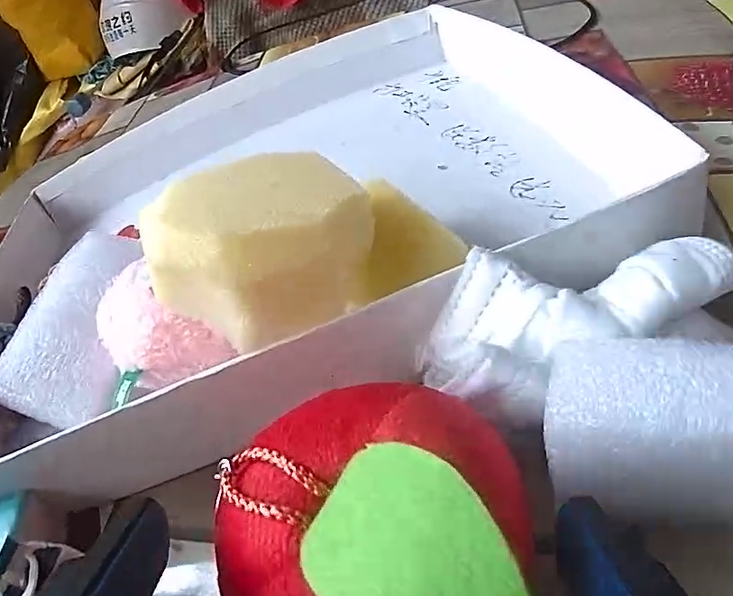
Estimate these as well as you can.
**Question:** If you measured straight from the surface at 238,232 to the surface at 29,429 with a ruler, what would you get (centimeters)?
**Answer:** I'd say 14.7 cm.

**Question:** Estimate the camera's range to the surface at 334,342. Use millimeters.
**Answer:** The depth is 140 mm.

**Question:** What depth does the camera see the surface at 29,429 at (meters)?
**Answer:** Somewhere near 0.200 m.

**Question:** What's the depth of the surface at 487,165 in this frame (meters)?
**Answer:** Somewhere near 0.239 m.

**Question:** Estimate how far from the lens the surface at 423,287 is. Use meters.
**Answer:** Estimated at 0.138 m.

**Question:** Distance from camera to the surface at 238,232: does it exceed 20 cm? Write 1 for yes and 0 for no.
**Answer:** 0

